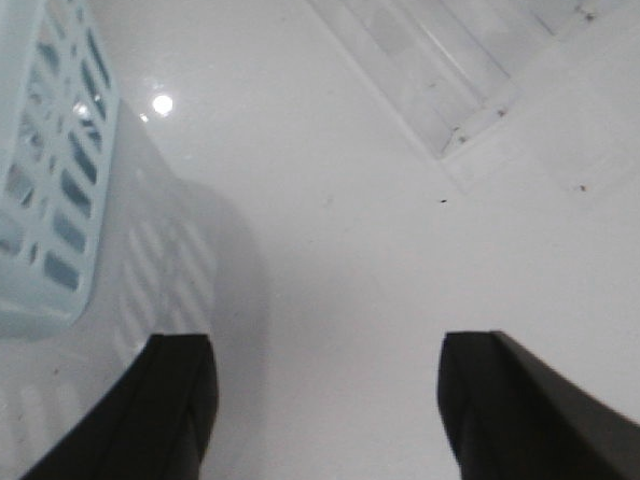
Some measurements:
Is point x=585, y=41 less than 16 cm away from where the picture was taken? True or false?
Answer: False.
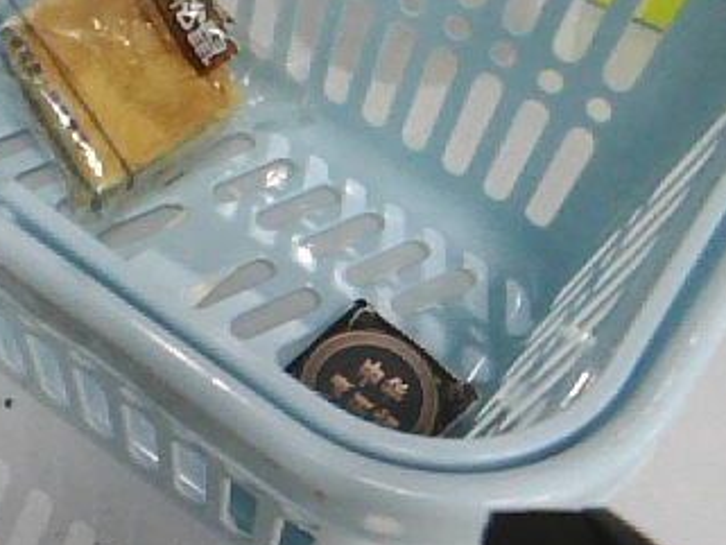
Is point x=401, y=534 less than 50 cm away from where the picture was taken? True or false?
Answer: True.
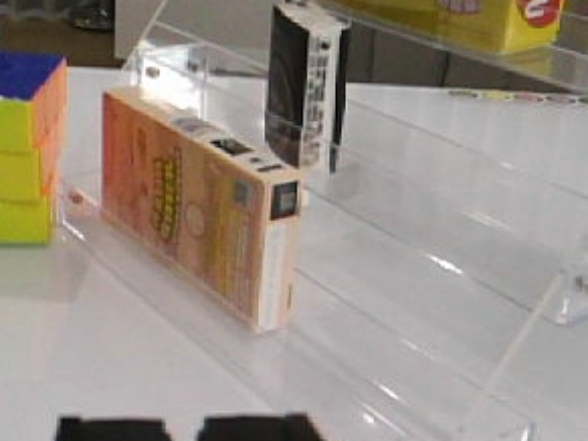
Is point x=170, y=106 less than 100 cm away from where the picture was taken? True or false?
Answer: True.
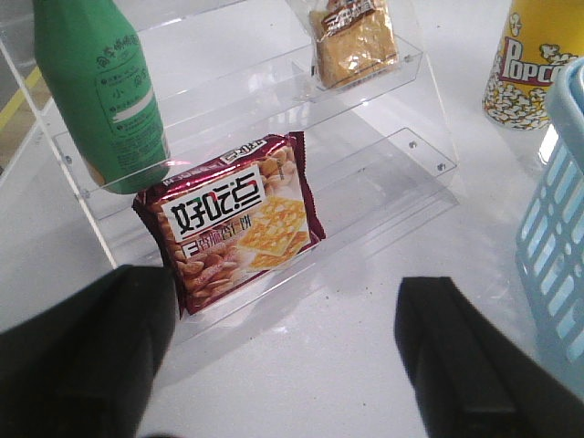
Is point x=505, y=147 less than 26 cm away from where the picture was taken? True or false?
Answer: False.
